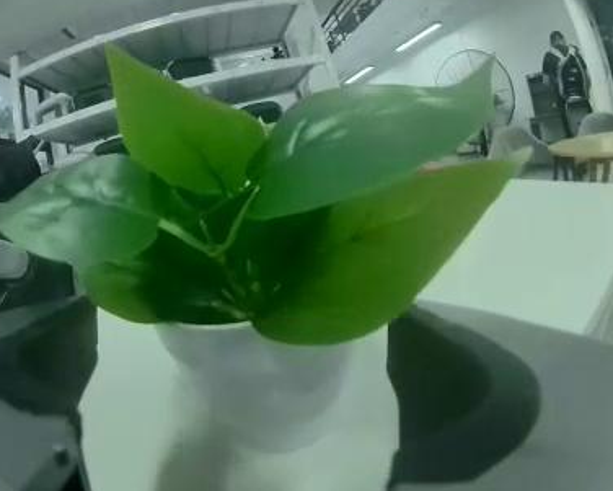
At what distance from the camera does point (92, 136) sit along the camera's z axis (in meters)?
1.169

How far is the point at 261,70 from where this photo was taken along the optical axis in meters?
1.091

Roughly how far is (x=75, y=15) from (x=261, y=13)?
181.8 cm

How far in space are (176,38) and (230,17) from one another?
37.8 centimetres

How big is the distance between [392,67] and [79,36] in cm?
715.8

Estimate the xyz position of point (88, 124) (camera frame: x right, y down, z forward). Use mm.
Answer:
(-1253, -663, 941)

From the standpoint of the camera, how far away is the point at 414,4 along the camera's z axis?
9.217ft

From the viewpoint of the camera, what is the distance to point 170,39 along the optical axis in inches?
39.42

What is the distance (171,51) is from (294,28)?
0.953 metres

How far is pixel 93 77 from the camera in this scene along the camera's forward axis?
3.316 ft

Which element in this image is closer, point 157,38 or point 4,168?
point 4,168

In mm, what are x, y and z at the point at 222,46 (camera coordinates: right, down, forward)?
(-539, -1439, 1334)

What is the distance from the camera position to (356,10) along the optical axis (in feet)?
11.894

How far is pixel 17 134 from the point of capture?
660 millimetres

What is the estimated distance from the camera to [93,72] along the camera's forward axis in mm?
957

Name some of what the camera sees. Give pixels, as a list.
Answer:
- small white pot [260,398]
